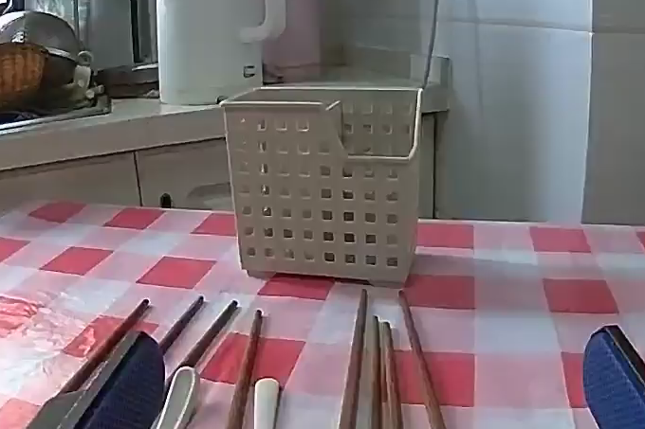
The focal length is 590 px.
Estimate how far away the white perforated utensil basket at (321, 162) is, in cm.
46.7
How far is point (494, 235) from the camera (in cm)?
56.4
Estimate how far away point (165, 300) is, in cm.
43.7
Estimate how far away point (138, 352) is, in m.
0.10
